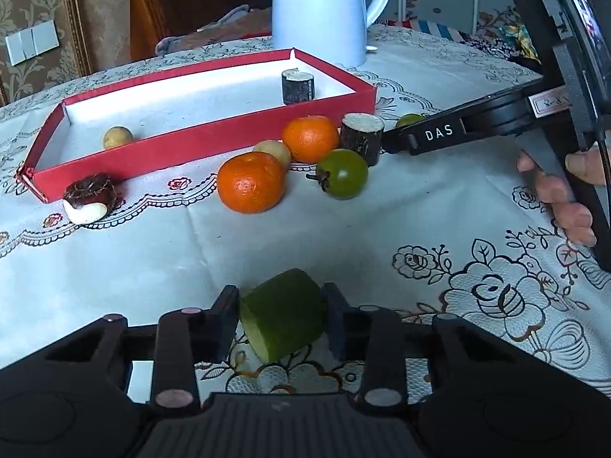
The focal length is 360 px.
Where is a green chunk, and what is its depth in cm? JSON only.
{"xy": [283, 314], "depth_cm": 13.0}
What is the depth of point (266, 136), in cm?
30.0
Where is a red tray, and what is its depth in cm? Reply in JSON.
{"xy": [206, 145], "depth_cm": 28.2}
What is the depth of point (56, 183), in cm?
24.1
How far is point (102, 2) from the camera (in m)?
1.001
